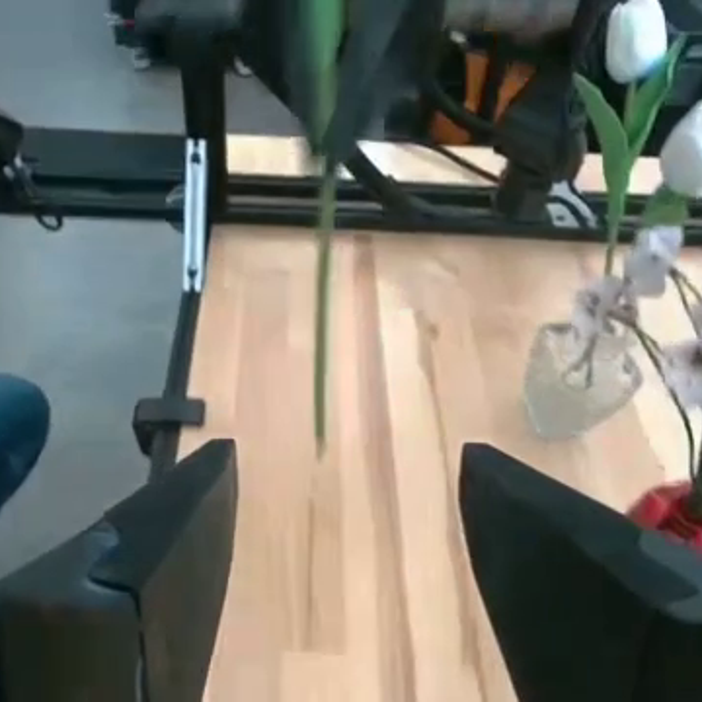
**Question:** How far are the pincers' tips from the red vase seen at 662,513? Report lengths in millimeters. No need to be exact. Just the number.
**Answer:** 367

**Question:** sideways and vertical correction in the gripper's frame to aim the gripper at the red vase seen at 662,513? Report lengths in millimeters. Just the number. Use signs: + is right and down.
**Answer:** (219, 176)

